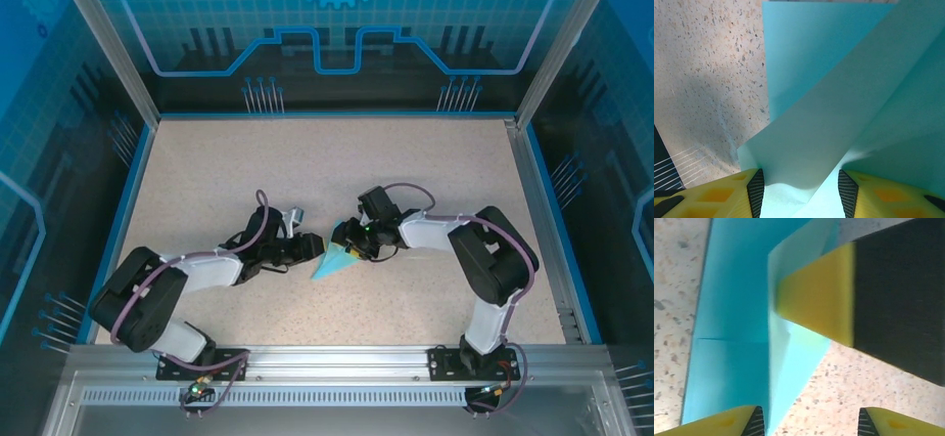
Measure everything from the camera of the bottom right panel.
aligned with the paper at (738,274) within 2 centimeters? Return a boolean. false
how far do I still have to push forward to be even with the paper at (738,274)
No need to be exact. 3 inches
